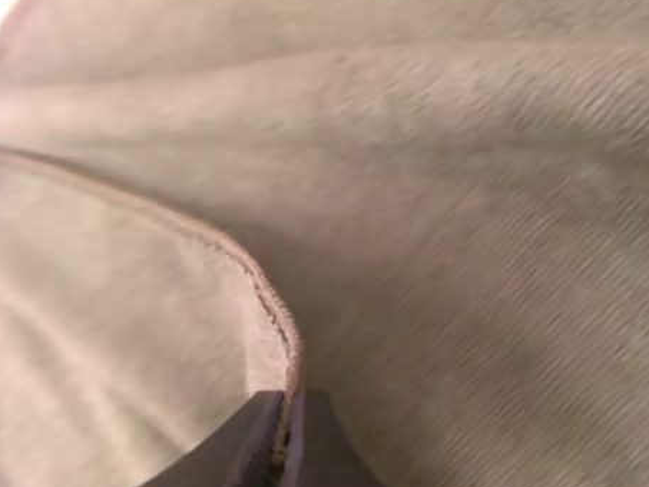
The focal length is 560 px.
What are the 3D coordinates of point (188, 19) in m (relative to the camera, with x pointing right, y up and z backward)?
(-0.054, 0.090, -0.231)

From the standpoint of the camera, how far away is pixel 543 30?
171 mm

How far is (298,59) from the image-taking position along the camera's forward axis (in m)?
0.182

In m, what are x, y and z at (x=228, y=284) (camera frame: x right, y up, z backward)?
(-0.036, -0.015, -0.209)

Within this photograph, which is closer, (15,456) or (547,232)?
(547,232)

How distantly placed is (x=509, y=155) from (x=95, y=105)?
0.162m

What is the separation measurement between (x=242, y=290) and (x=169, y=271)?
0.036 metres

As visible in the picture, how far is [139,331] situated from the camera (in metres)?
0.226

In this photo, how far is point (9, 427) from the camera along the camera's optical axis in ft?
0.851

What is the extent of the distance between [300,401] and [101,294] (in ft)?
0.497

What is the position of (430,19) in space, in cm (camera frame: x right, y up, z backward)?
(3.5, 7.4, -18.7)

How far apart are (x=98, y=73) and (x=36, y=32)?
0.049m

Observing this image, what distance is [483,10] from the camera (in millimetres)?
179

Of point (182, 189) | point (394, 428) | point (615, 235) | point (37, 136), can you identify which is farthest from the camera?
point (37, 136)

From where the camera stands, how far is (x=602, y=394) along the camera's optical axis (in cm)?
15.3

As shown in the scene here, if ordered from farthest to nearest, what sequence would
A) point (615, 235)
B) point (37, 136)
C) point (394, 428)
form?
1. point (37, 136)
2. point (394, 428)
3. point (615, 235)

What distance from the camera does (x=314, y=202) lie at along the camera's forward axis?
19.6cm

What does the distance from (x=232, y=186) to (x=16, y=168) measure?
117 mm

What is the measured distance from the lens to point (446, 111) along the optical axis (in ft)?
0.495

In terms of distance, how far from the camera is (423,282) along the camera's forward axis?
6.98 inches

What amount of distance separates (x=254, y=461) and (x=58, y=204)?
204mm

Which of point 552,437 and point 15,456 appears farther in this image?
point 15,456

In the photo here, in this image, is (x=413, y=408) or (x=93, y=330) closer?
(x=413, y=408)
